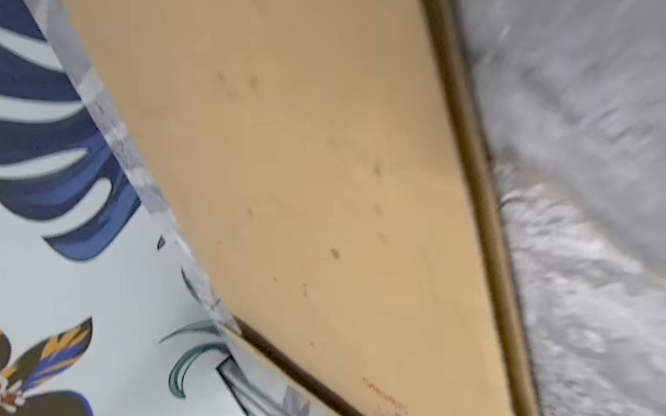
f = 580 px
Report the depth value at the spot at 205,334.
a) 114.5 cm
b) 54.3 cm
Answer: b) 54.3 cm
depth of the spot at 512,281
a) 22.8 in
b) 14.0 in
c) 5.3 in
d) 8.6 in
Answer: c) 5.3 in
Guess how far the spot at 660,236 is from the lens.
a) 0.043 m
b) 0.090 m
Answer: b) 0.090 m
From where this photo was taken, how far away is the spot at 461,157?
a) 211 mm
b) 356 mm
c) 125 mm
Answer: c) 125 mm
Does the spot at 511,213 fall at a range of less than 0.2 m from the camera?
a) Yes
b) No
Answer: a) Yes
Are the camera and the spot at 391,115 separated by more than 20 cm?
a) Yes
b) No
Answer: b) No
